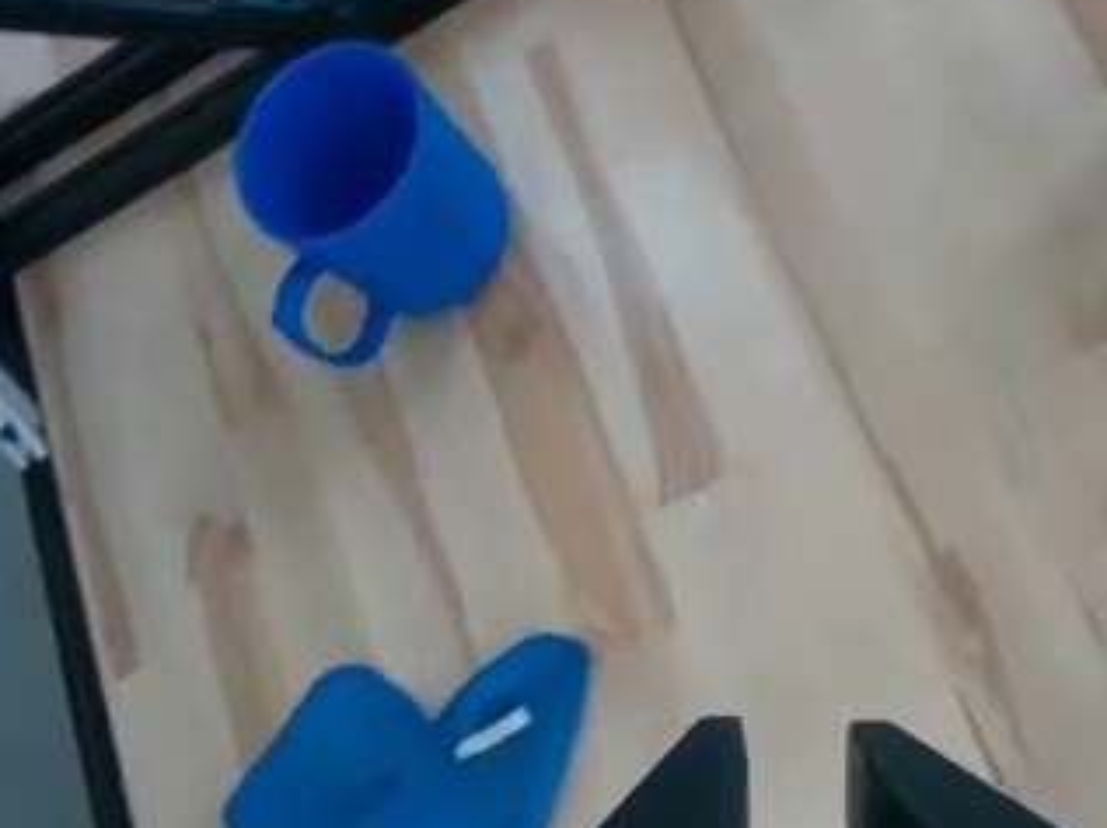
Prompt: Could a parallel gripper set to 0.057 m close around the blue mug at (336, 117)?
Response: nope

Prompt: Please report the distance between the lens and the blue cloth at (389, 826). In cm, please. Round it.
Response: 46 cm

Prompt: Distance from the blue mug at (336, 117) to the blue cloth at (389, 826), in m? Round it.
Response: 0.29 m

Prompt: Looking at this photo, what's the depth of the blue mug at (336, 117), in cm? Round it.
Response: 47 cm

